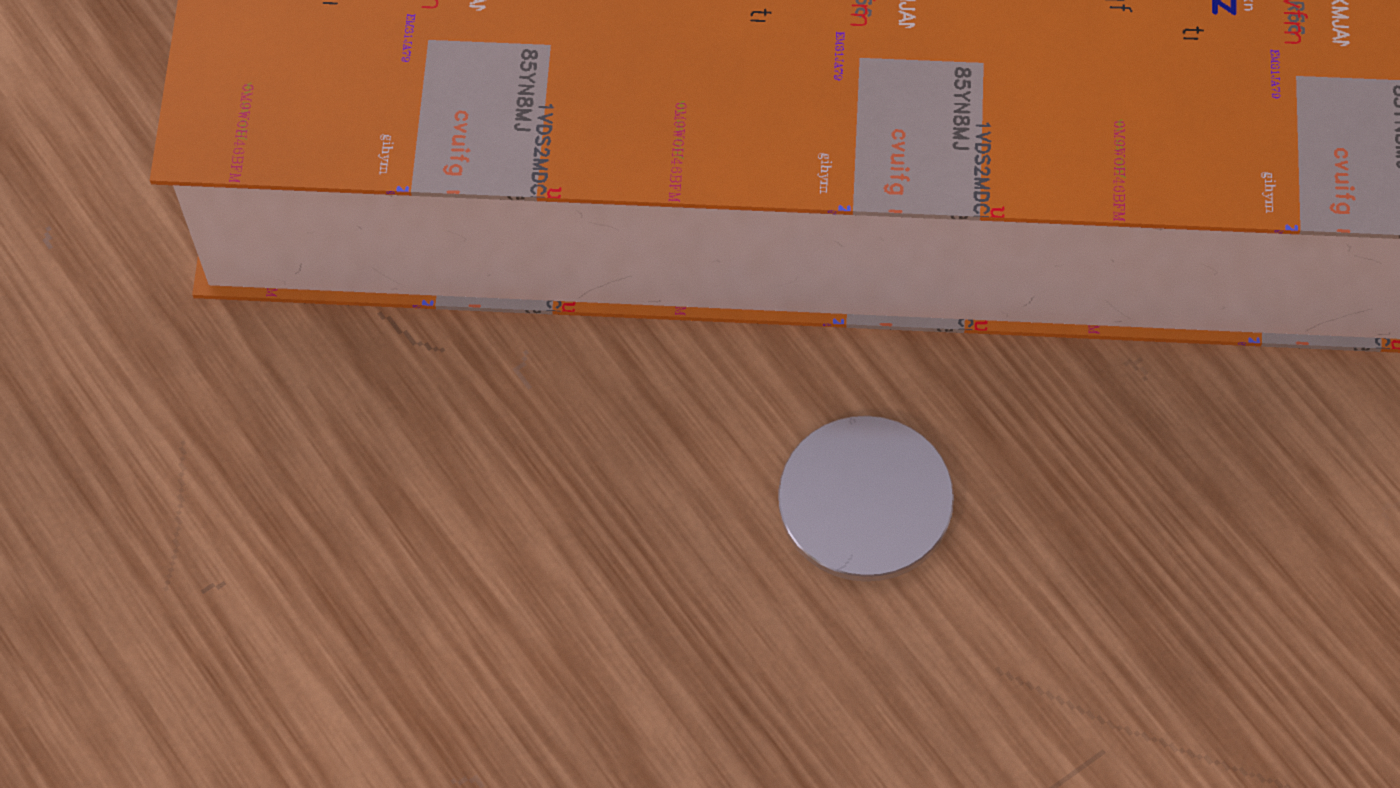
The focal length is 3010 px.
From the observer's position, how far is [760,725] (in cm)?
36.7

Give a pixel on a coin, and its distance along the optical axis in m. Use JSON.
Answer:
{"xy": [865, 498], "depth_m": 0.378}

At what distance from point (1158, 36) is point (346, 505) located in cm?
11.7

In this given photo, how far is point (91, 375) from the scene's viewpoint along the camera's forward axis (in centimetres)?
38.9

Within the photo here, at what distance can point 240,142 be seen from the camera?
1.205ft

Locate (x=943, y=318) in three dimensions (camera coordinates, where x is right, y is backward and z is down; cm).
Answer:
(3.1, -38.9, -1.0)

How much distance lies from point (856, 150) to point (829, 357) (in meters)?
0.03

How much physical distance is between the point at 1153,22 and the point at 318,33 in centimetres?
10.3

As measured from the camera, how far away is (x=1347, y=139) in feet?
1.20

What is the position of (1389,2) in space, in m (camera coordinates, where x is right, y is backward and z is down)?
(0.085, -0.373, -0.048)

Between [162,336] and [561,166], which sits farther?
[162,336]

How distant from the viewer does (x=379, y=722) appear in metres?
0.37

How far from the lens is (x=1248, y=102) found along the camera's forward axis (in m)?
0.37

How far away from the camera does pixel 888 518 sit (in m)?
0.38

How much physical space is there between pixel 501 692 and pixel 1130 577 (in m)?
0.08

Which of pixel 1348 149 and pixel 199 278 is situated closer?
pixel 1348 149

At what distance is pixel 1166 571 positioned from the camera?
0.38 metres
